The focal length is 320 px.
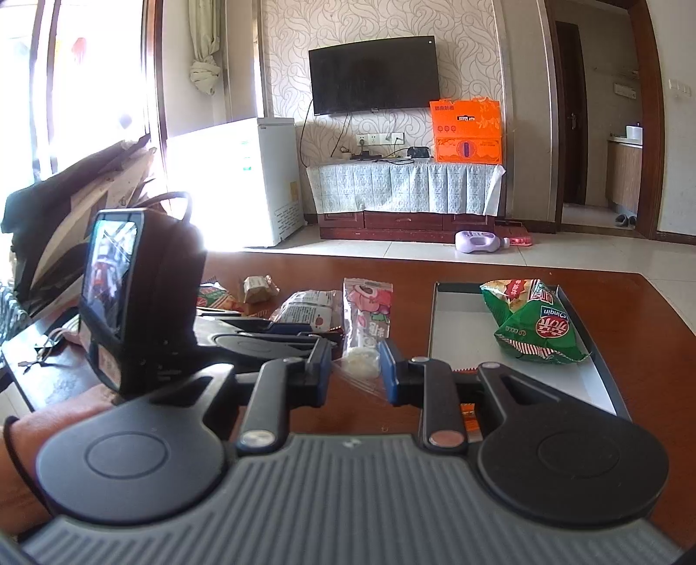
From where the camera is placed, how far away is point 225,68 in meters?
2.269

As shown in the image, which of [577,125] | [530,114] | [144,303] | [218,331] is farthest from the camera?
[577,125]

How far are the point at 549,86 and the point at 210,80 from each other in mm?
2593

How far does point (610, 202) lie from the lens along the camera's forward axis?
8.694 ft

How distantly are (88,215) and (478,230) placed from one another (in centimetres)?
196.8

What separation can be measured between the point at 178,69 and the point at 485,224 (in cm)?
256.7

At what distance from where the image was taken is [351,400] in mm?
287

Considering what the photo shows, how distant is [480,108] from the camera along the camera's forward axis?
153.2 centimetres

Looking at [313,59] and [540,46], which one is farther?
[313,59]

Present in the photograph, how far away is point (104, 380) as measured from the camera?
4.05 inches

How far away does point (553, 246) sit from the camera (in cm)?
180.3

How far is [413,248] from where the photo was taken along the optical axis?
191.9 cm

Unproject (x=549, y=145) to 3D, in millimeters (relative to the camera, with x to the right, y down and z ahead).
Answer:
(1363, -837, 1829)

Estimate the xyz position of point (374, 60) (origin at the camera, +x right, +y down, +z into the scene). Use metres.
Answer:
(0.154, -1.428, 1.916)

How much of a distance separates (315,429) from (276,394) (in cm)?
21.6

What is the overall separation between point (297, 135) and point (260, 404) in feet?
8.425

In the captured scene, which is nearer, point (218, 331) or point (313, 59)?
point (218, 331)

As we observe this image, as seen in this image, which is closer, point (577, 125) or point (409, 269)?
point (409, 269)

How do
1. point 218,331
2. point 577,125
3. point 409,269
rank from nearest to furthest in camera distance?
point 218,331
point 409,269
point 577,125

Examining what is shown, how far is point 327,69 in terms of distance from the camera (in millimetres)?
2026

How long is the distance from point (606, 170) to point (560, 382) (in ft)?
12.213

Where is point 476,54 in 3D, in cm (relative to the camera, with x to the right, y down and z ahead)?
(85.4, -145.8, 176.0)

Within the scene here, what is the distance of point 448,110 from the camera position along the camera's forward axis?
63.61 inches
